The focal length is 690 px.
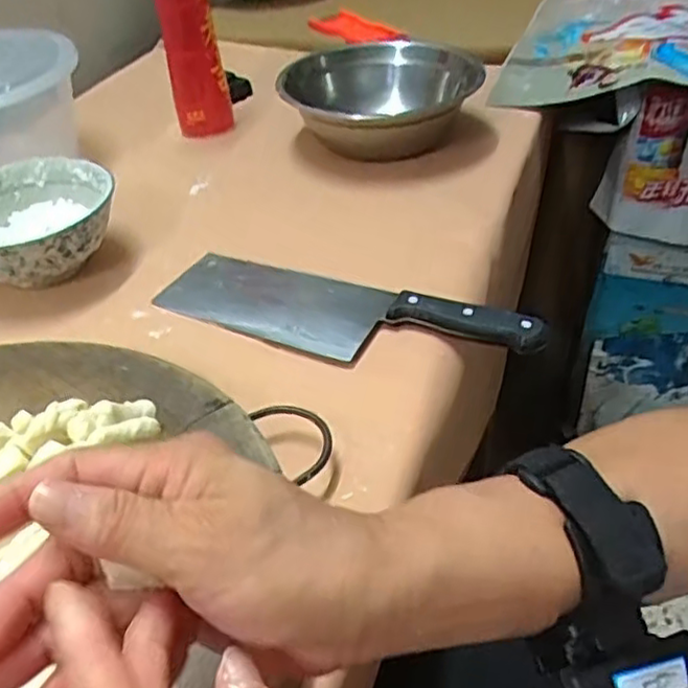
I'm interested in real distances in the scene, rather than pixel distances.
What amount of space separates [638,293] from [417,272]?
45.4 cm

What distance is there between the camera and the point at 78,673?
0.175 m

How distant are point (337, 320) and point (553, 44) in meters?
0.606

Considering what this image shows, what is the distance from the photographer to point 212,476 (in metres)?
0.219

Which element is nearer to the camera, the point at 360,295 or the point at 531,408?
the point at 360,295

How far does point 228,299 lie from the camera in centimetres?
53.5

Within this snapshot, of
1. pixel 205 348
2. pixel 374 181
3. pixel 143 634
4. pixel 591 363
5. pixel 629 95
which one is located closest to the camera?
pixel 143 634

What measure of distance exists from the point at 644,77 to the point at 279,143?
0.396 metres

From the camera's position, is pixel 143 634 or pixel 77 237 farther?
pixel 77 237

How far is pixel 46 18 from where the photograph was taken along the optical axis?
0.989 meters

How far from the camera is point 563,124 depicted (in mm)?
814

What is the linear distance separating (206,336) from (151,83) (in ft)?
1.323

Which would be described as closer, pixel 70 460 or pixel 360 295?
pixel 70 460

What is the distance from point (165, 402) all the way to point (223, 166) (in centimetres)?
36.7

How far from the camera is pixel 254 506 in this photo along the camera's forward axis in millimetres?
210

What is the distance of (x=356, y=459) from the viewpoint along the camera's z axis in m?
0.416

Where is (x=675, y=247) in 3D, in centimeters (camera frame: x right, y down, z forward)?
(40.8, -11.9, 85.3)

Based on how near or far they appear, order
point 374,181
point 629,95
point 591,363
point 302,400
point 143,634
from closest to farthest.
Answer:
point 143,634 < point 302,400 < point 374,181 < point 629,95 < point 591,363

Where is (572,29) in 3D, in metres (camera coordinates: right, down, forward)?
(0.288, -0.396, 0.875)

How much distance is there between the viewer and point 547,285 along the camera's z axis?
3.781ft

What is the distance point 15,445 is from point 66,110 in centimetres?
52.0

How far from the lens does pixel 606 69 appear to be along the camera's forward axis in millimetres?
784

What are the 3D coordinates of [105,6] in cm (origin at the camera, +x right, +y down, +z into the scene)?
(-32.0, -45.1, 92.8)
